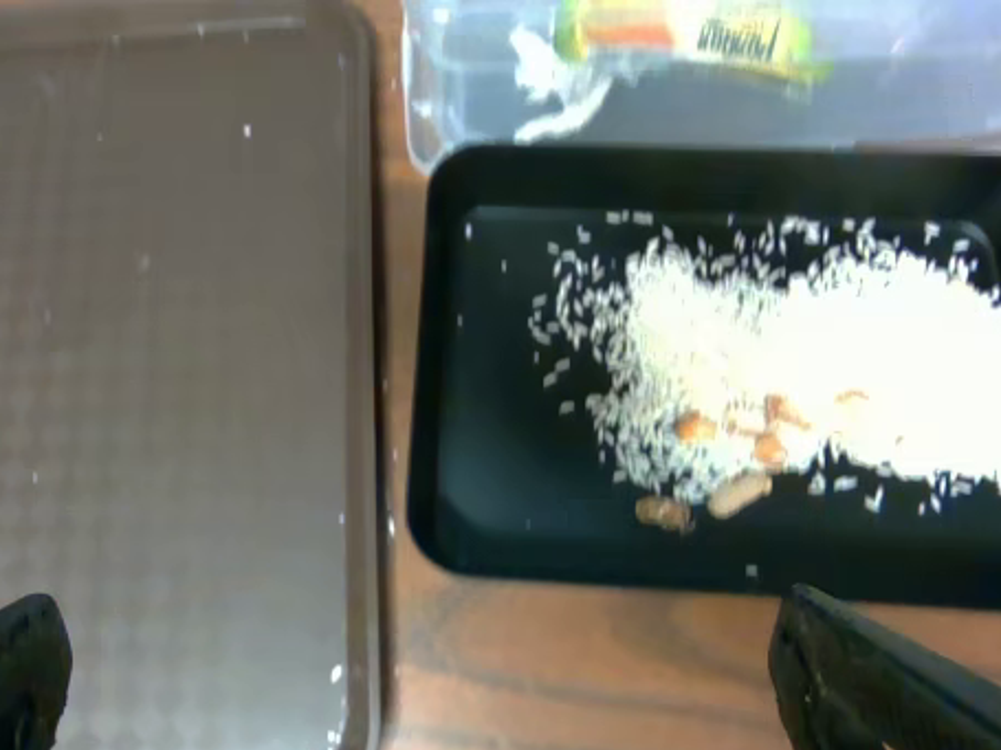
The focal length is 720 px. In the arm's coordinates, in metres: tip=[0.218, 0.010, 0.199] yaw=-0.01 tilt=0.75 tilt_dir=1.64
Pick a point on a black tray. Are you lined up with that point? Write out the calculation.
Black tray: pixel (515, 502)
Where the gripper would land if it went straight down: (441, 638)
Offset right in the picture: about 0.031 m
Offset up in the picture: about 0.056 m
Picture right, in the arm's axes = (cos(yaw), sin(yaw)) = (cos(-0.01), sin(-0.01)) = (1.000, -0.010)
Picture up, in the arm's axes = (-sin(yaw), cos(yaw)) = (0.010, 1.000)
Move = offset right * picture right + offset up * picture up = 0.031 * (1.000, -0.010) + 0.056 * (0.010, 1.000) = (0.032, 0.056) m
New position = tip + move = (0.218, 0.010) + (0.032, 0.056) = (0.250, 0.066) m
Distance to move = sqrt(0.032^2 + 0.056^2) = 0.064 m
Lined up (within 0.02 m)? 0.064 >= 0.02, so no
